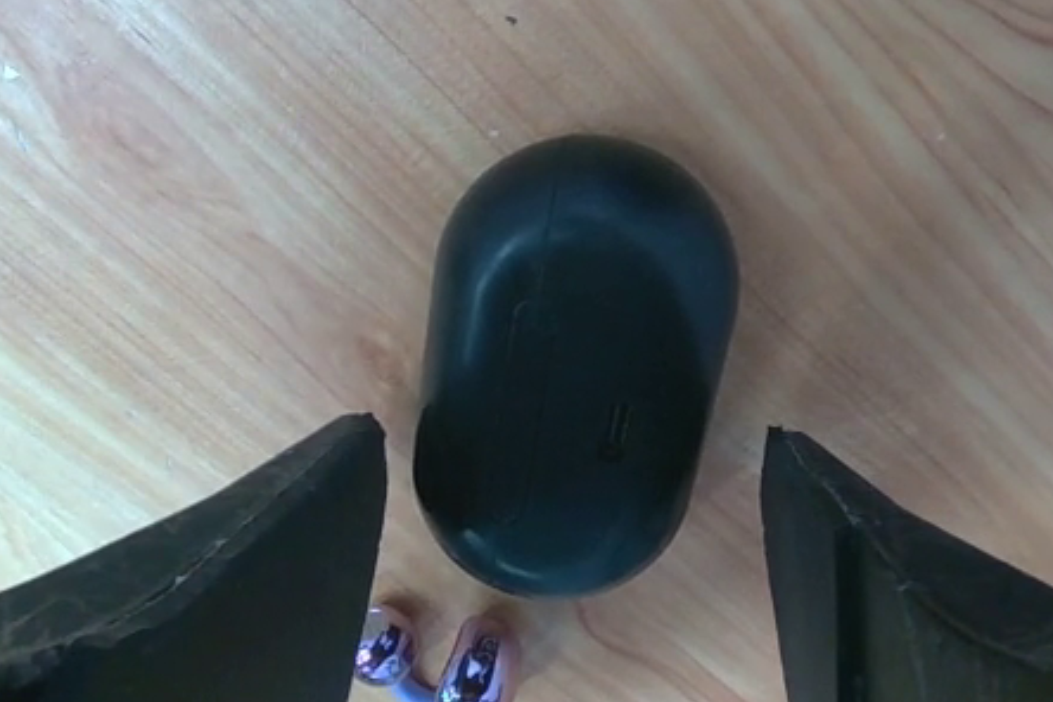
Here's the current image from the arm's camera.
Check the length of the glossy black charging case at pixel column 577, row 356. Around 6.4 centimeters.
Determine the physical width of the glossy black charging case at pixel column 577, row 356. Around 3.9 centimeters.
